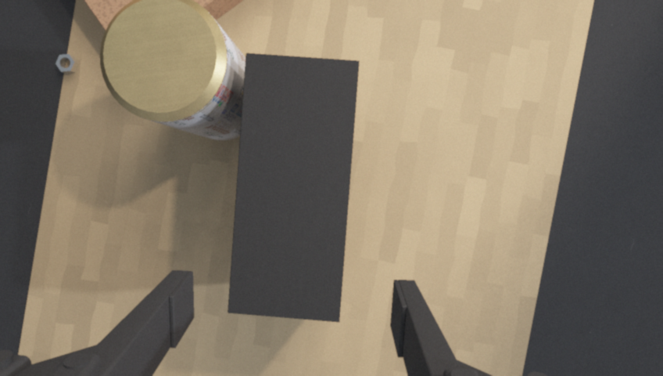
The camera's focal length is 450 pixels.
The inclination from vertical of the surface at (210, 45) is 90 deg.
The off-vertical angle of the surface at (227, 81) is 0 deg.
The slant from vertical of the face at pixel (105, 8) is 90 deg.
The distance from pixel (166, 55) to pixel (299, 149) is 0.082 m.
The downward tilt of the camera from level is 88 deg.
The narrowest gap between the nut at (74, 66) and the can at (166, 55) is 0.083 m.
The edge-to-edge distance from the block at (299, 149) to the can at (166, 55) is 0.009 m.
